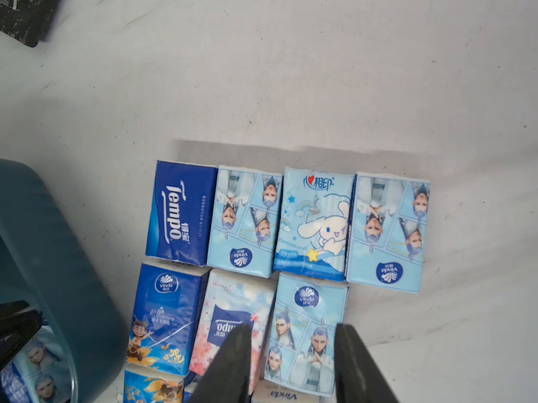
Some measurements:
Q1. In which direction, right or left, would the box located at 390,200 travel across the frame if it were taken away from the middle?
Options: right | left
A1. right

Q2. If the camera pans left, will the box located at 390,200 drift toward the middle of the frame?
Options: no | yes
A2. no

